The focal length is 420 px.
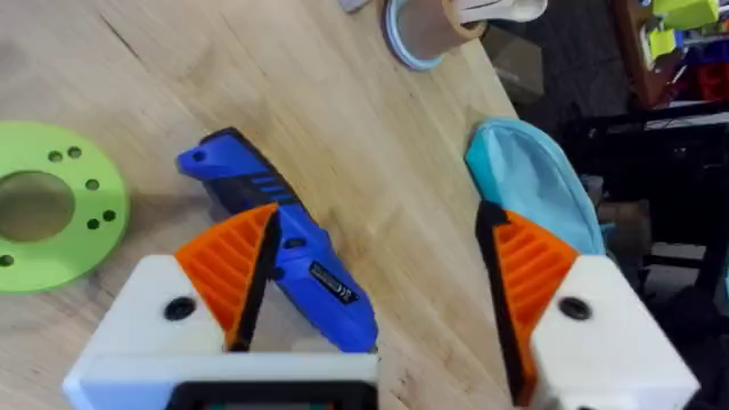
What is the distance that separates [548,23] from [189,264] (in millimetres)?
2741

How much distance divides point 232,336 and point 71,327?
153 millimetres

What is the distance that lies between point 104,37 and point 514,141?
36.2 centimetres

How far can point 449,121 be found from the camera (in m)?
0.448

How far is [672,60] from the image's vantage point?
125.7 centimetres

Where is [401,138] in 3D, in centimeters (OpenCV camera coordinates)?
(3.1, -5.9, 40.3)

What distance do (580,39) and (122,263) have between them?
3.076 meters

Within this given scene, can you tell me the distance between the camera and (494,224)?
0.582 ft

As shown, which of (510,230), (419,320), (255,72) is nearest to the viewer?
(510,230)

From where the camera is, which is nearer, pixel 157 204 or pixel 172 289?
pixel 172 289

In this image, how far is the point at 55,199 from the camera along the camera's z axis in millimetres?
229

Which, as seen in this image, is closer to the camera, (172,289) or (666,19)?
(172,289)

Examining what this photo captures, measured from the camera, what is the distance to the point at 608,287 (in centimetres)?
14.1

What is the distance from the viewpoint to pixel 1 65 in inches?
8.60

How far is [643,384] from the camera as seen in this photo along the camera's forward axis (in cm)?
11.2

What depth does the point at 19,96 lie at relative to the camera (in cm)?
22.3

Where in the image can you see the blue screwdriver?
[309,268]

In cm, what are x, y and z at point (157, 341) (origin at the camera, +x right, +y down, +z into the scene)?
(-6.9, 4.7, 13.6)
